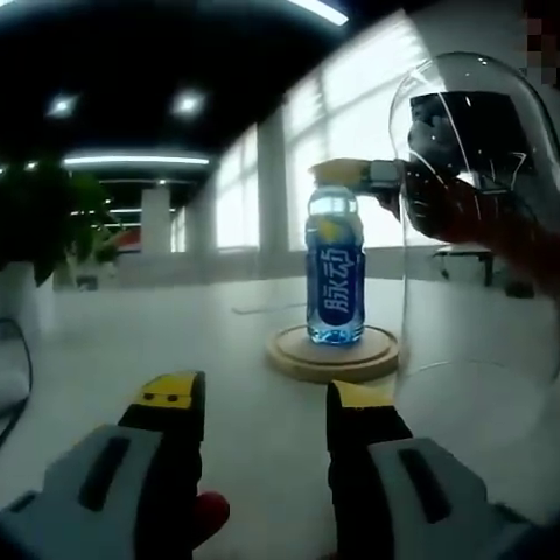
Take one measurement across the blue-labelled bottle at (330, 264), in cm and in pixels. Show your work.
True size ≈ 6.5 cm
Opposite edges: (307, 265), (364, 264)
Size in the image = √((364 − 307)² + (265 − 264)²) = 57 px
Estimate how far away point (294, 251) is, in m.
2.590
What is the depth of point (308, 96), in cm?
215.1
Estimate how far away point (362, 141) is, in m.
1.661
